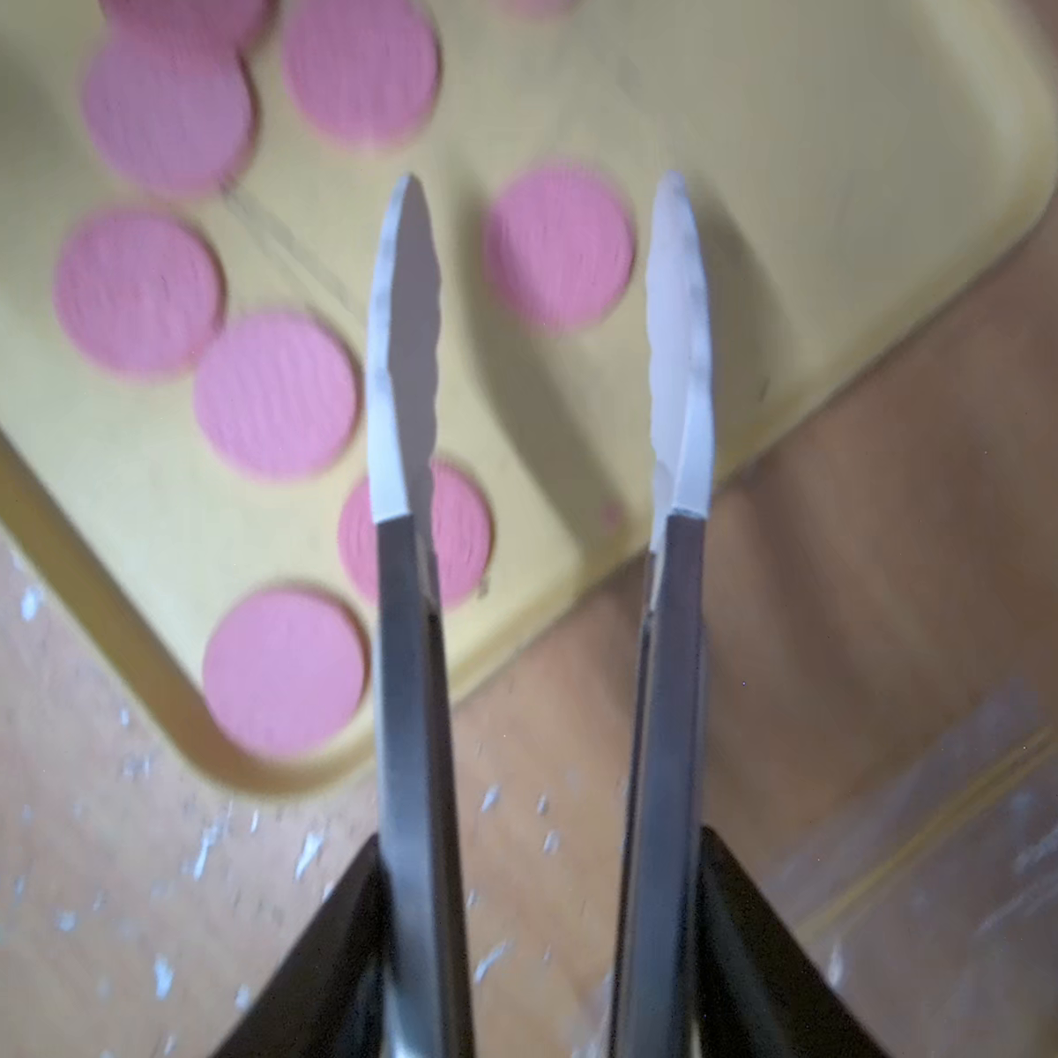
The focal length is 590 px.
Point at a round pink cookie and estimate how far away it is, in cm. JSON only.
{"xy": [283, 655], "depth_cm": 16.5}
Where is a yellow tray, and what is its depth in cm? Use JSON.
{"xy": [860, 130], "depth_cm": 17.9}
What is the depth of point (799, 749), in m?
0.18
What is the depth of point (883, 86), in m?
0.18
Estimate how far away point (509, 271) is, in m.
0.17
